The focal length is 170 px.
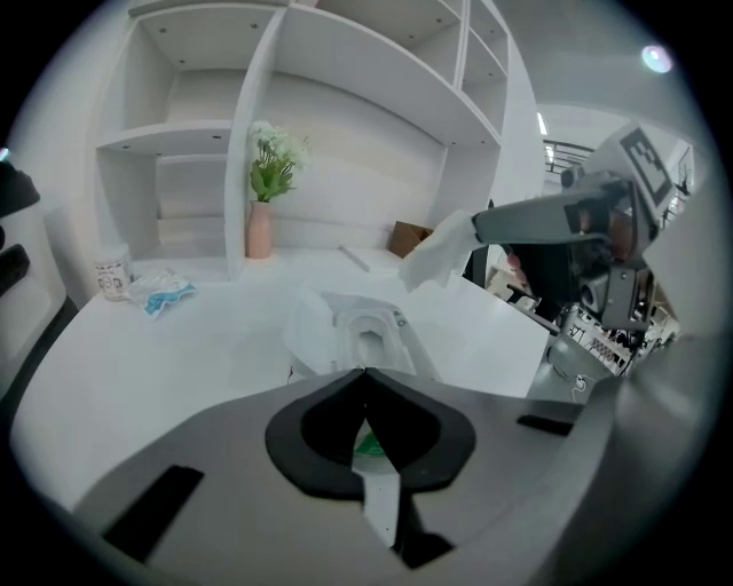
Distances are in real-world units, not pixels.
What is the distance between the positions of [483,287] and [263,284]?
3.857ft

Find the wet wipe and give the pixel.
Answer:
(439,254)

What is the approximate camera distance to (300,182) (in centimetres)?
42.6

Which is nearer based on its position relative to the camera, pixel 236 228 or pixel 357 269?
pixel 236 228

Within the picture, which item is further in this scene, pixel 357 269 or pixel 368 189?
pixel 368 189

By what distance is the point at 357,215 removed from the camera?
55.3 cm

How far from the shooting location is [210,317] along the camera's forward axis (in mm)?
177

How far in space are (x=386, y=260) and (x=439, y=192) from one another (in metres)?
0.417

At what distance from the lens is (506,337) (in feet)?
0.934

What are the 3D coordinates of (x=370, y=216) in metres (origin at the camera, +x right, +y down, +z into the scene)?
(0.022, -0.249, 0.576)

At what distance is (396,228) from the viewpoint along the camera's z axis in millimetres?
588

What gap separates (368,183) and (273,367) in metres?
0.567

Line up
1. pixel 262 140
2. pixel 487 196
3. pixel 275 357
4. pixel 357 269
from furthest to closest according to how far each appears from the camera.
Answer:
1. pixel 487 196
2. pixel 357 269
3. pixel 262 140
4. pixel 275 357

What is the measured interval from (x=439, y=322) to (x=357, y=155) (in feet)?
1.712

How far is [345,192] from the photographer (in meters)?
0.499

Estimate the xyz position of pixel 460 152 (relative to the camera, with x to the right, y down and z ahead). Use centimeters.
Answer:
(37.7, -52.9, 51.8)

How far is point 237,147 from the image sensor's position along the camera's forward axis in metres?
0.177

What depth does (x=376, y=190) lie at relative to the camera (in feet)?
1.768
